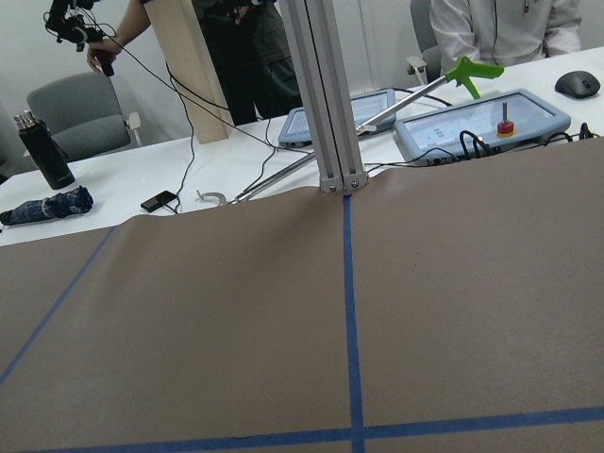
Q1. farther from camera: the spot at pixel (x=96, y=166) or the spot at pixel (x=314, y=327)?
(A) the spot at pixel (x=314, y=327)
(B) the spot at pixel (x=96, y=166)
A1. B

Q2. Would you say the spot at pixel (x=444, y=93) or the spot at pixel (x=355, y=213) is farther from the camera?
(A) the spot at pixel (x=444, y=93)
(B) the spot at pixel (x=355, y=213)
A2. A

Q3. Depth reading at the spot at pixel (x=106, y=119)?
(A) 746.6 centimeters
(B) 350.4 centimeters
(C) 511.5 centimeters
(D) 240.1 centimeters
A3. D

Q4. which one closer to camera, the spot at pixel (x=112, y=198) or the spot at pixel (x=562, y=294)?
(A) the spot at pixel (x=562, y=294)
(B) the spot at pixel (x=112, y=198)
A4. A

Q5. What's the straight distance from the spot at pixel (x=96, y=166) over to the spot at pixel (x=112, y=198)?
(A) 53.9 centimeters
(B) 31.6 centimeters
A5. B

